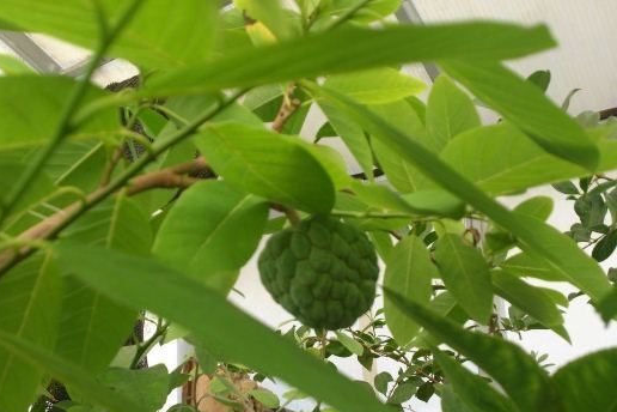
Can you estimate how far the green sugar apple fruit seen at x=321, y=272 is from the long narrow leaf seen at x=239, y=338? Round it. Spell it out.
Twenty-eight centimetres.
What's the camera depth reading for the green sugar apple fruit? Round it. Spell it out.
Sixty-five centimetres.
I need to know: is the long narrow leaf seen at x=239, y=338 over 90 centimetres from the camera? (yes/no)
No.
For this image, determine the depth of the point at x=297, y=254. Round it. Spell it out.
Sixty-five centimetres.
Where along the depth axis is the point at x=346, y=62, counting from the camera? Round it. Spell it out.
Thirty-eight centimetres.
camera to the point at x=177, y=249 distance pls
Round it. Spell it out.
Sixty-one centimetres.
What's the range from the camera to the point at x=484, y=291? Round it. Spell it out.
Seventy-five centimetres.
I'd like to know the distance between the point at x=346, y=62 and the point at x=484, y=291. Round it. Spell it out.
Forty centimetres.
